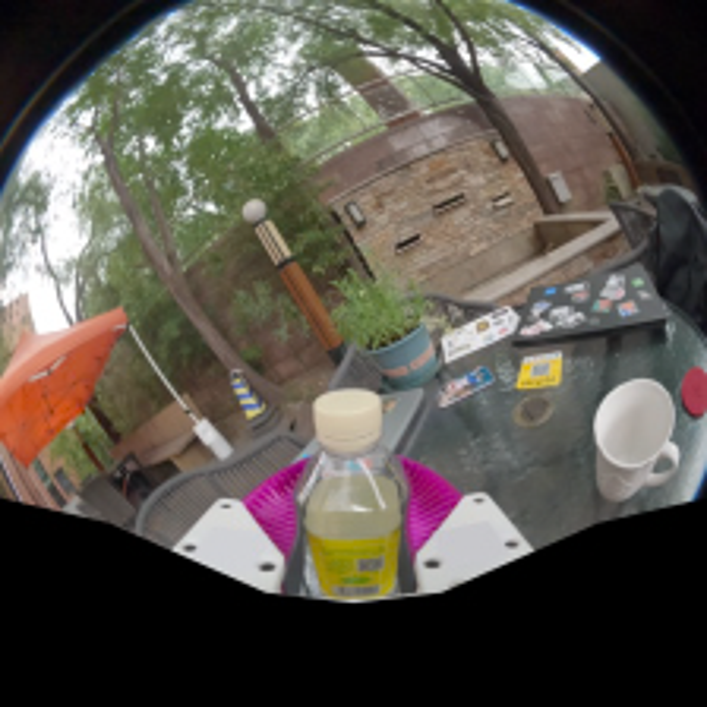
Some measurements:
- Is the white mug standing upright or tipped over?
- The white mug is standing upright on the table.
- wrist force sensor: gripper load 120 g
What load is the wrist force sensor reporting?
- 120 g
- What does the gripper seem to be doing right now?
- It seems to be holding or moving a bottle at an outdoor table.
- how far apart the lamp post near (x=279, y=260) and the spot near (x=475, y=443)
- Roughly 2.49m in a straight line.
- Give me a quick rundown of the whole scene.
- It's an outdoor patio with a glass-topped table holding a white mug, a potted plant, some stickers or cards and a dark flat item covered in stickers. A bottle with a yellow label is at the gripper in front. Behind are chairs, trees, a stone wall, a lamp post and an orange umbrella.
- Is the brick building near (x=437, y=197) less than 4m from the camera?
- Yes.
